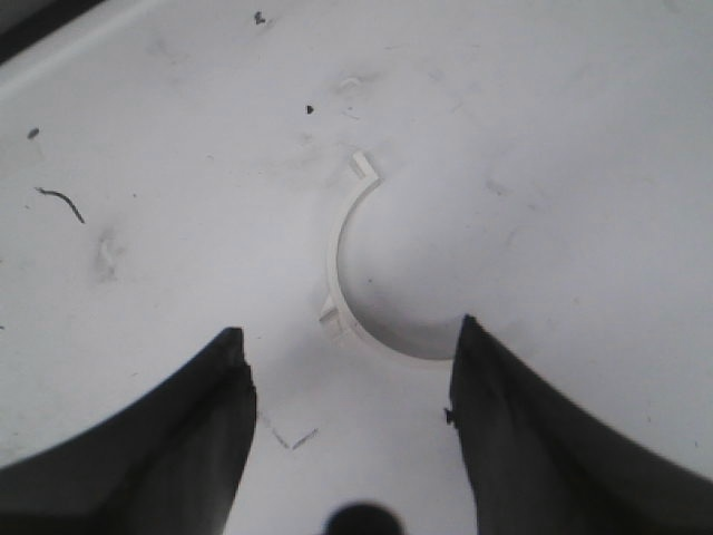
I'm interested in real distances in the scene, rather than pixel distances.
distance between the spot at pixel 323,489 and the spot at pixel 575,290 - 17.8 centimeters.
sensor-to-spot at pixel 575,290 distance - 31.3 centimeters.
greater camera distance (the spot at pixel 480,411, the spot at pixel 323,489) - The spot at pixel 323,489.
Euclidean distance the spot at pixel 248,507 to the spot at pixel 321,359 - 8.6 centimeters.
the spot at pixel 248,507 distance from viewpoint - 29.4 centimeters.
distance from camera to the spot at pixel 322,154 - 32.1 centimeters.
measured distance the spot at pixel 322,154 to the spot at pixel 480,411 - 23.8 centimeters.
